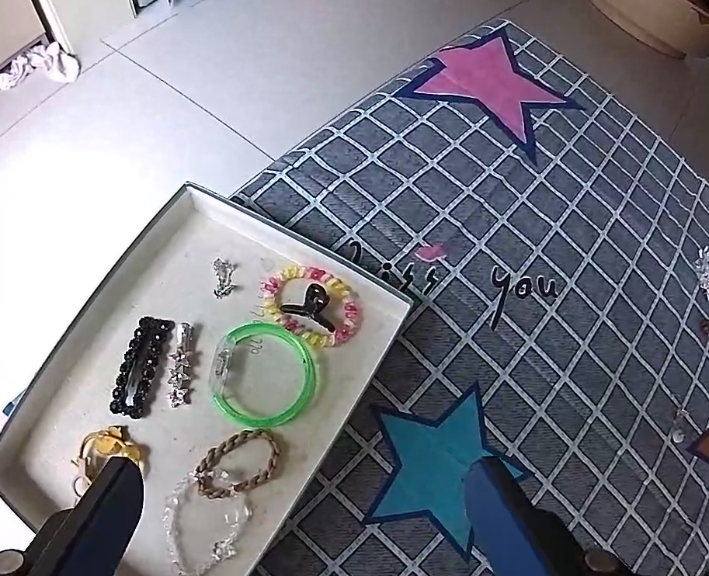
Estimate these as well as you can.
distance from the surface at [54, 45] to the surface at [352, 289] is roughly 1.541 m
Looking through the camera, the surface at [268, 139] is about 1.158 m away.
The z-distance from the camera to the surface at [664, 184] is 0.497 m.
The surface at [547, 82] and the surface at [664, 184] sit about 0.192 m from each other.
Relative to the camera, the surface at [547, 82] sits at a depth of 0.537 m.
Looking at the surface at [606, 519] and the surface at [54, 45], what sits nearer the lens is the surface at [606, 519].
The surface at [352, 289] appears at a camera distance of 0.380 m.
